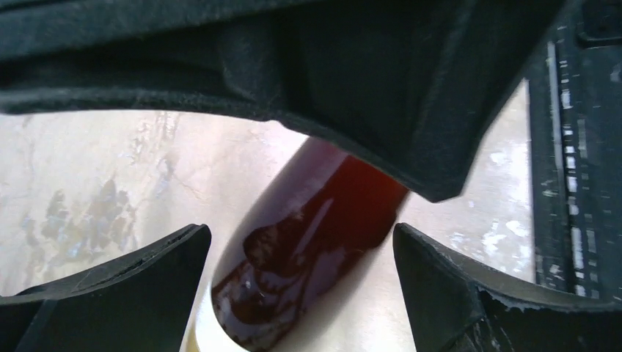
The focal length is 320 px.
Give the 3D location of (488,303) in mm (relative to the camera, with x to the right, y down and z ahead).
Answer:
(38, 27, 69)

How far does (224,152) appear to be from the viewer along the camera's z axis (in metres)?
0.338

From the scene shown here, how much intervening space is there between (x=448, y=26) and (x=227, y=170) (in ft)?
0.966

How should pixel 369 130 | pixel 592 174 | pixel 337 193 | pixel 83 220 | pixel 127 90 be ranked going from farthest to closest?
pixel 83 220 > pixel 592 174 > pixel 337 193 > pixel 369 130 > pixel 127 90

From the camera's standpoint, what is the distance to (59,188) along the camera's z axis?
398 mm

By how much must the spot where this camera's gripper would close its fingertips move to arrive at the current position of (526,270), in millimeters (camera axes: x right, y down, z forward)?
(164, 43, 83)

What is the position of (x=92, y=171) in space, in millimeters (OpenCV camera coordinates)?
(-278, -9, 389)

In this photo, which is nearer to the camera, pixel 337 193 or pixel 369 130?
pixel 369 130

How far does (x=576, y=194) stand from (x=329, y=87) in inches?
9.98

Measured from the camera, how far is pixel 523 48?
0.225 feet

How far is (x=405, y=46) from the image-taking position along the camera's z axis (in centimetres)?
6.7

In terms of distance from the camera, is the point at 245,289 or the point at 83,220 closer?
the point at 245,289

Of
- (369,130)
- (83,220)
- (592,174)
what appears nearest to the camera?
(369,130)

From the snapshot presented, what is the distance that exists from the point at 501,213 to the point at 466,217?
0.026 m

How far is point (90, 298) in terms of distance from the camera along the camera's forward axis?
2.80 inches

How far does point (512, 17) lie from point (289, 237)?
9.1cm

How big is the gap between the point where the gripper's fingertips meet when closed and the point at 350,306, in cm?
14.2

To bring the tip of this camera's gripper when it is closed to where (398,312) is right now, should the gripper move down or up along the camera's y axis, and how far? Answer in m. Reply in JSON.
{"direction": "down", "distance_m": 0.080}

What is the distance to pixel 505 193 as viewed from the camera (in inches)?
9.80

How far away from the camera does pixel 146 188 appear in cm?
35.6

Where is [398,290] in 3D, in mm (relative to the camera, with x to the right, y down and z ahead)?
(67, 90, 253)

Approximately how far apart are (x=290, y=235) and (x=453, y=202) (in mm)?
187

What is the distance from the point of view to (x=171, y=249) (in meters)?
0.110

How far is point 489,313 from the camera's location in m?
0.068

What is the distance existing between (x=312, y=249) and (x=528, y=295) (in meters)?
0.068

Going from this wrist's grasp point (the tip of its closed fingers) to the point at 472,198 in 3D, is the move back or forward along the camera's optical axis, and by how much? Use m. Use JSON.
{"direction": "forward", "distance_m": 0.107}
